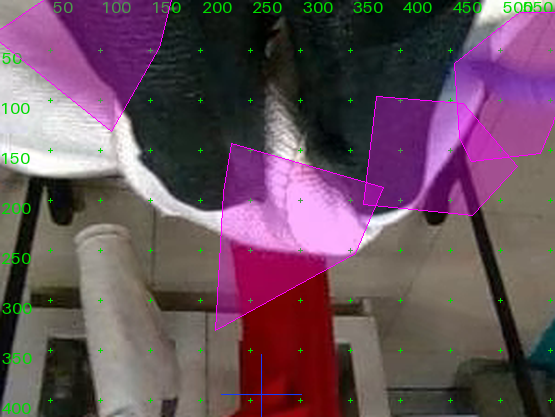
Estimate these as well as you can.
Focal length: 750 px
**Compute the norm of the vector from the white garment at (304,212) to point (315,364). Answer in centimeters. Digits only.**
80

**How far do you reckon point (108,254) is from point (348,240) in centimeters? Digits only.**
78

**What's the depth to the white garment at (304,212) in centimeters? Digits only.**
9

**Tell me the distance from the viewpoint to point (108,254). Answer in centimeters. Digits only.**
85

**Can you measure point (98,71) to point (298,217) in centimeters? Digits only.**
3

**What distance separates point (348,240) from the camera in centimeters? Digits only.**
10

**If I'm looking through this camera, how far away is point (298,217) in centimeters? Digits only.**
9

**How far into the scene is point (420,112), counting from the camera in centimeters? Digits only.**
7

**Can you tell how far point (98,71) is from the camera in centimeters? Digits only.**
7

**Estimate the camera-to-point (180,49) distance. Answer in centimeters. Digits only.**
7

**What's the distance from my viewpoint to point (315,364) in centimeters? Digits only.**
88

